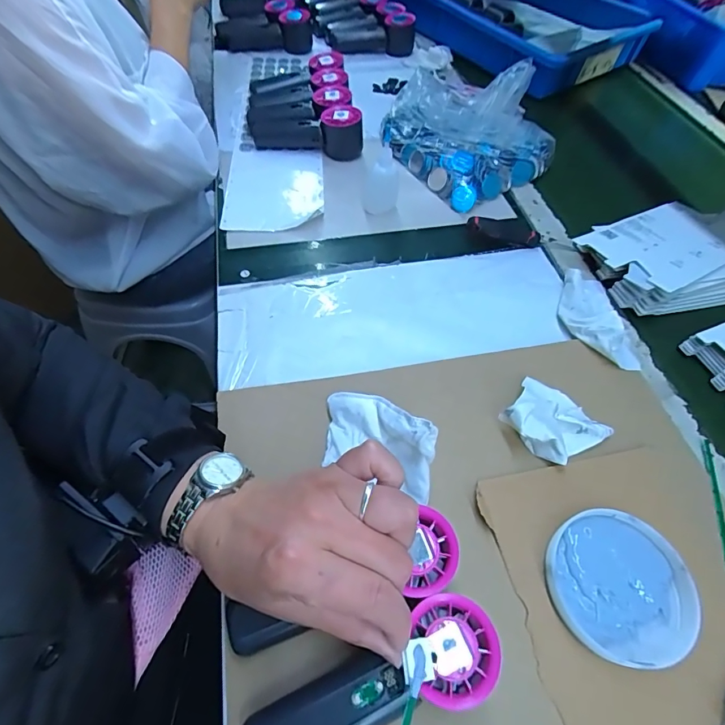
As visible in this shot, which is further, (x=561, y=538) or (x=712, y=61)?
(x=712, y=61)

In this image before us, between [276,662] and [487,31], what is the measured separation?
0.995 m

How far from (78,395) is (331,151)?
491 mm

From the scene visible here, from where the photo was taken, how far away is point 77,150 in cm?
50.1

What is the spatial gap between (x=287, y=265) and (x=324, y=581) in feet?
1.251

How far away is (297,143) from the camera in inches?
24.97

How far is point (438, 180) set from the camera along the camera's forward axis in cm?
58.8

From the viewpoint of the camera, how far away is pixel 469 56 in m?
0.909

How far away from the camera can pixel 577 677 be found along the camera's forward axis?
0.295 meters

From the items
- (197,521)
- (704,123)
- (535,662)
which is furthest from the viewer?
(704,123)

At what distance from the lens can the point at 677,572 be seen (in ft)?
1.055

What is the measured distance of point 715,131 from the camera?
0.776 meters

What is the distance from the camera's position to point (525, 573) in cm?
32.7

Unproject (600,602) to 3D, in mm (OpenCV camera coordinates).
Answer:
(173, 174, 314)

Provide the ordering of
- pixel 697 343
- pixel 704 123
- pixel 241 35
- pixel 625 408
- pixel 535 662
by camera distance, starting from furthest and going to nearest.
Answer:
pixel 241 35
pixel 704 123
pixel 697 343
pixel 625 408
pixel 535 662

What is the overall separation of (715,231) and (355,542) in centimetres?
62.1

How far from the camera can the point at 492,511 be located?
349mm

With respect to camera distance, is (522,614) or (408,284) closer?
(522,614)

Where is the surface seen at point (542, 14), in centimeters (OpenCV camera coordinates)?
(41.7, -80.5, 100.4)

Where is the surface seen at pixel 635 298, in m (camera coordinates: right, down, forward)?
(0.311, -0.072, 0.493)

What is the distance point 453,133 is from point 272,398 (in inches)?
18.22

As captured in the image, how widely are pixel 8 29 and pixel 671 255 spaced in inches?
28.33

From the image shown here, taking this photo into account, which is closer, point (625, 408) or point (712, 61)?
point (625, 408)
